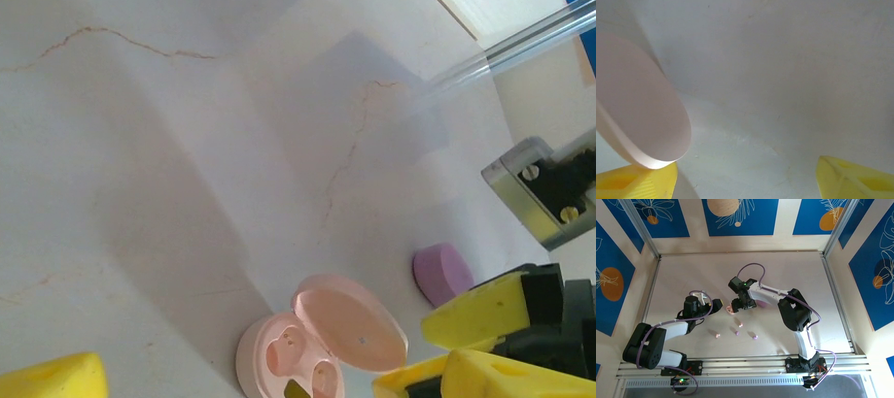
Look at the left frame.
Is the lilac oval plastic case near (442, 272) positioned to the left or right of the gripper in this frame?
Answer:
right
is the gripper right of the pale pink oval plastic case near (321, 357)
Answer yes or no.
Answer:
no
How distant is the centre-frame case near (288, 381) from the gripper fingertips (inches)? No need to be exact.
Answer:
roughly 3in
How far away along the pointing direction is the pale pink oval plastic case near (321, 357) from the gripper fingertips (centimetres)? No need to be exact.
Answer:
roughly 7cm
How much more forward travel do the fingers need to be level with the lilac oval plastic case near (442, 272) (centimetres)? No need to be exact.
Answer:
roughly 17cm
